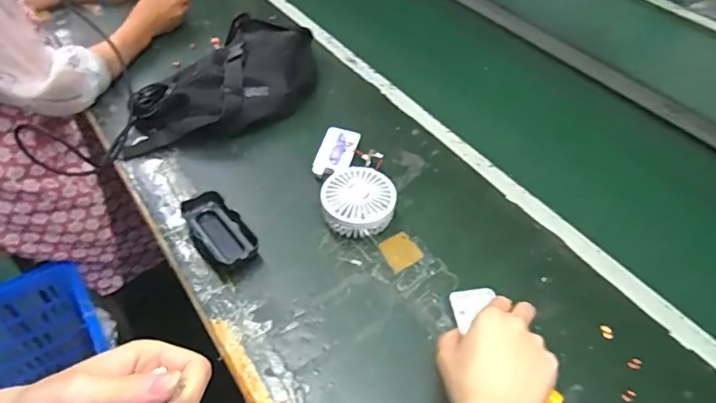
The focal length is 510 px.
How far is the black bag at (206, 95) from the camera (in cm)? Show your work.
Opposite edges: (119, 150), (317, 78)
Actual size ≈ 31.3 cm
Apparent size = sqrt((317 - 119)^2 + (150 - 78)^2) = 211 px
Distance = focal length * actual size / apparent size = 510 * 31.3 / 211 = 75.7 cm
